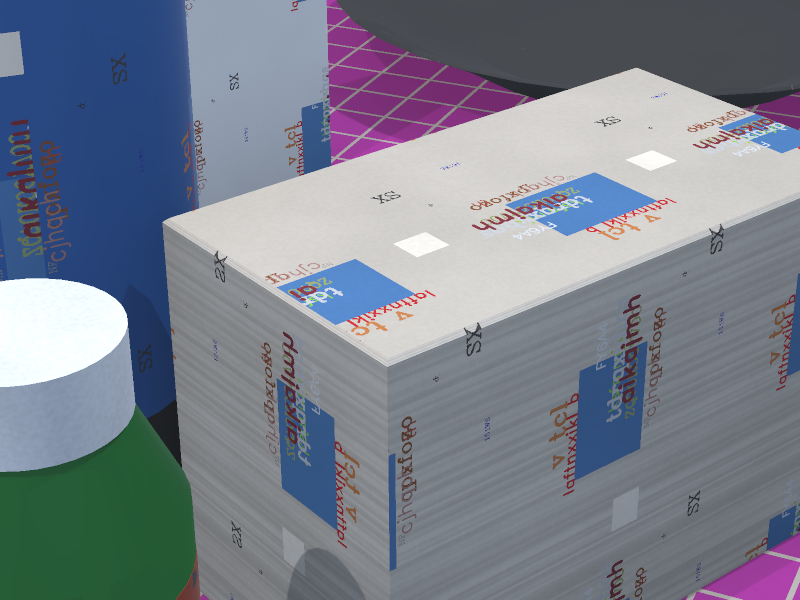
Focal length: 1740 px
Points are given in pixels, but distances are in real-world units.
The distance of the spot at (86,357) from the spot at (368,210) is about 87 mm.
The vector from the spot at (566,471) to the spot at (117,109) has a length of 97 mm.
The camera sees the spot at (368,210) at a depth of 305 mm.
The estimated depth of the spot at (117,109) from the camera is 291 mm.
